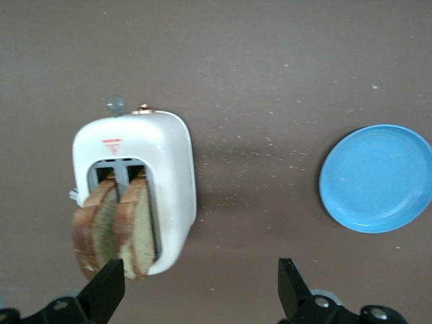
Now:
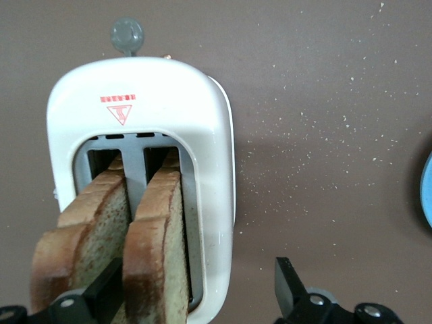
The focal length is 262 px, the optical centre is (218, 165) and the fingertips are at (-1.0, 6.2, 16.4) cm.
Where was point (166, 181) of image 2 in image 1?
[137, 184]
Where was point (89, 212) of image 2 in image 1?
[97, 200]
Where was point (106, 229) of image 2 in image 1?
[106, 210]
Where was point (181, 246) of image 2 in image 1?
[148, 220]
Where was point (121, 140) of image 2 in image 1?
[114, 162]
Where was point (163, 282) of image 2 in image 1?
[132, 230]
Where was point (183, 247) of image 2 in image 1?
[150, 222]
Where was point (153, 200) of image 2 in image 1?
[129, 193]
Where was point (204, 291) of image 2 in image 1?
[163, 248]
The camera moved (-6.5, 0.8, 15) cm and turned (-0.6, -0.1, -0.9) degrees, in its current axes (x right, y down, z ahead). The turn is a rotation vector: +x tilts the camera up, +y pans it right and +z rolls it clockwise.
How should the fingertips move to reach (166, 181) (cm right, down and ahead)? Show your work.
Match in image 1: (137, 184)
Lens distortion: small
Corrected for the turn = (137, 184) rotated by (0.6, 0.1, 0.9) degrees = (137, 180)
Shift in x = 137 - 166 = -29 px
Pixels from centre = 137 - 218 = -81 px
Depth = (focal length * move right - pixels from centre * move ahead) / shift = (262 * (-6.5) - (-81) * 15) / (-29) = (-1703 - (-1215)) / (-29) = -488 / (-29) = 16.8 cm
Right of the camera = (x - centre x) * depth / focal length = (166 - 218) * 16.8 / 262 = -3.3 cm
Down from the camera = (y - centre y) * depth / focal length = (181 - 165) * 16.8 / 262 = 1.0 cm
Offset = (right, down, depth) - fingertips = (-3.3, 1.0, 16.8) - (-1.0, 6.2, 16.4) = (-2.3, -5.2, 0.4) cm
Between the fingers? no
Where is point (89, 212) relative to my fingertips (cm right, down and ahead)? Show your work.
Match in image 1: (97, 200)
Lens distortion: small
Corrected for the turn = (97, 200) rotated by (0.6, 0.1, 0.9) degrees = (97, 195)
Shift in y = 195 - 212 = -17 px
Pixels from centre = 195 - 165 = 30 px
Depth = (focal length * move down - pixels from centre * move ahead) / shift = (262 * 0.8 - 30 * 15) / (-17) = (209.6 - 450) / (-17) = -240.4 / (-17) = 14.1 cm
Right of the camera = (x - centre x) * depth / focal length = (89 - 218) * 14.1 / 262 = -6.9 cm
Down from the camera = (y - centre y) * depth / focal length = (212 - 165) * 14.1 / 262 = 2.5 cm
Offset = (right, down, depth) - fingertips = (-6.9, 2.5, 14.1) - (-1.0, 6.2, 16.4) = (-5.9, -3.7, -2.3) cm
Between the fingers? no
